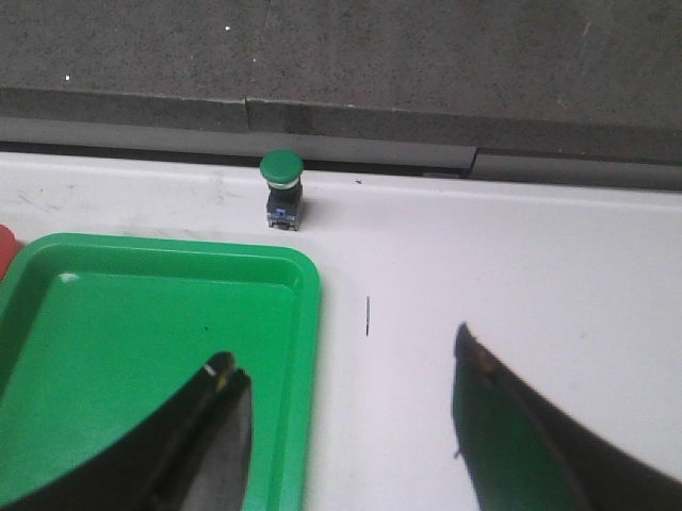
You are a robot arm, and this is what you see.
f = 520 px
Q: So how much further back is the spot at pixel column 247, row 207 than the green tray at column 129, row 320, then?
(A) 0.109 m
(B) 0.154 m
(C) 0.077 m
A: (C)
Q: Calculate the distance from the green tray at column 129, row 320 to the green button at column 282, row 188.
(A) 0.345 m
(B) 0.172 m
A: (B)
Q: Estimate, in the real 3D scene, the distance from the spot at pixel column 247, row 207 to the spot at pixel column 269, row 229.
(A) 0.024 m
(B) 0.036 m
A: (B)
